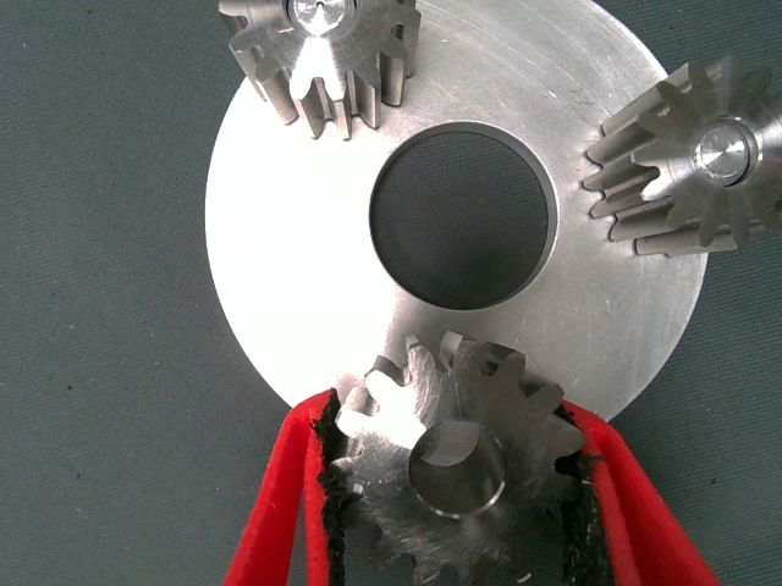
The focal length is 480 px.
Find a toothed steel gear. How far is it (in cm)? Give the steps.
Location: (493, 448)
Edges: (392, 559), (519, 353)
Span in pixels = √((519 - 392)² + (559 - 353)²) = 242 px
Physical span ≈ 3.8 cm
Distance = focal length · physical span / span in pixels = 480 · 3.8 / 242 = 7.5 cm
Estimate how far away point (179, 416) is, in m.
0.128
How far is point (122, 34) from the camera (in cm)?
12.7
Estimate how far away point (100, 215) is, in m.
0.127
